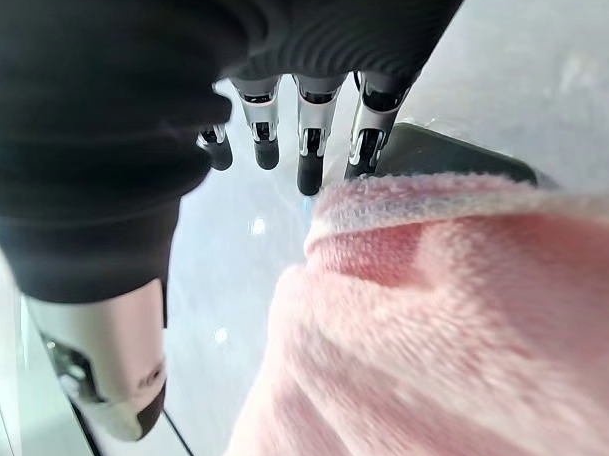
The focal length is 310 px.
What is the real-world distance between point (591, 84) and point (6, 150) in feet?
0.740

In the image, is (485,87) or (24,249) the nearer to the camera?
(24,249)

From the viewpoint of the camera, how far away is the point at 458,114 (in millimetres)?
200

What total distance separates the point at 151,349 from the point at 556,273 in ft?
0.411

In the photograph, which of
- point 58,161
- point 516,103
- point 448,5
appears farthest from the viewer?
point 516,103

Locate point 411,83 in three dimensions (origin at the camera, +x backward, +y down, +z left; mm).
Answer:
(-120, -52, -39)

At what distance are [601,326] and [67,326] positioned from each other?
0.478 ft

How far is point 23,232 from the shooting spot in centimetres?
7.3

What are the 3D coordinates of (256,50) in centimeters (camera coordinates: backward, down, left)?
(-7.8, -4.3, 1.2)

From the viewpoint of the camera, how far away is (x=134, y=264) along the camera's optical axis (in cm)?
8.4

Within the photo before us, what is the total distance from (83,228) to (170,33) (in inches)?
1.91

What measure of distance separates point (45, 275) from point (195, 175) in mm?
47

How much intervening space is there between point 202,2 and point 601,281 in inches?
4.73

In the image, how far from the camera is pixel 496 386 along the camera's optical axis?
0.324ft

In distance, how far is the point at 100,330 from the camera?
0.276ft

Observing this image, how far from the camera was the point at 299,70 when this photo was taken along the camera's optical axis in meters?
0.097

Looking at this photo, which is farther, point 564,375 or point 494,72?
point 494,72

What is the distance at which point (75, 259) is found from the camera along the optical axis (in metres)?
0.076

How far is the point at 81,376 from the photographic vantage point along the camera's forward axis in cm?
8.8

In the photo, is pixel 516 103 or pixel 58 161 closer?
pixel 58 161

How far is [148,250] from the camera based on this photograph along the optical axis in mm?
86

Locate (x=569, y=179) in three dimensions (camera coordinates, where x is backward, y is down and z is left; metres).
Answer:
(-0.167, -0.024, -0.132)

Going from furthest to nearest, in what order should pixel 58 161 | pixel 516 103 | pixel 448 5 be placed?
pixel 516 103, pixel 448 5, pixel 58 161
